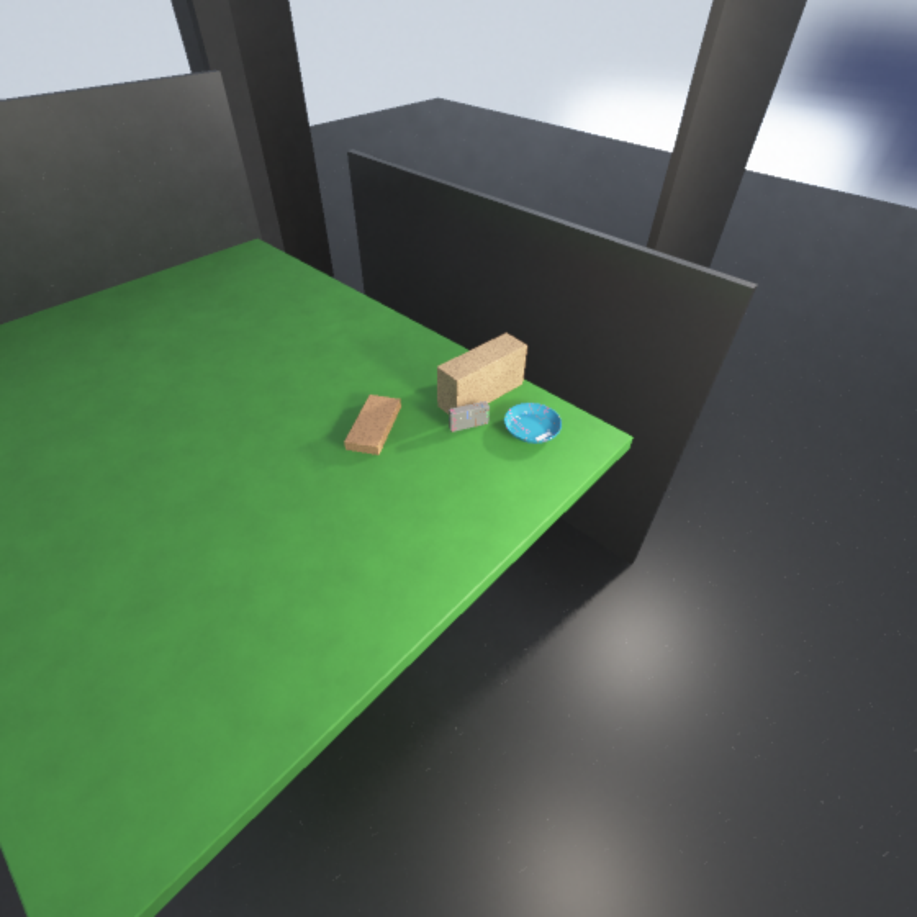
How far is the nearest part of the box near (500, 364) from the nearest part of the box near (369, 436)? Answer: Approx. 6.4 centimetres
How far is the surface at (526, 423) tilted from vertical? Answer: Approx. 89 degrees
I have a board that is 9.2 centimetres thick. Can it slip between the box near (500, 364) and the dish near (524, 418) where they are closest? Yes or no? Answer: No
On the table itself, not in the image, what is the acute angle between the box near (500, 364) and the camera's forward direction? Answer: Approx. 48 degrees
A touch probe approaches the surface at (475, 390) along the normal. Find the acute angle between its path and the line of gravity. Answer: Approx. 90 degrees
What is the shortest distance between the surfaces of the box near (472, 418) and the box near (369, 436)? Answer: Approx. 9.2 centimetres
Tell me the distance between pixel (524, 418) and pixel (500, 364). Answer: Approx. 10.1 centimetres
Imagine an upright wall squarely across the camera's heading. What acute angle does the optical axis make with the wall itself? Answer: Approx. 45 degrees
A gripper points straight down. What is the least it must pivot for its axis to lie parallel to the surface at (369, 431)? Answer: Approx. 90 degrees
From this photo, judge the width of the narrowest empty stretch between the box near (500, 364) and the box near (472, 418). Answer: Approx. 0.9 centimetres
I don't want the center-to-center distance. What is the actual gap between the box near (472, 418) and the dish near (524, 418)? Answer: Approx. 2.7 centimetres
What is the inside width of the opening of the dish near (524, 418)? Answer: Approx. 9.2 centimetres
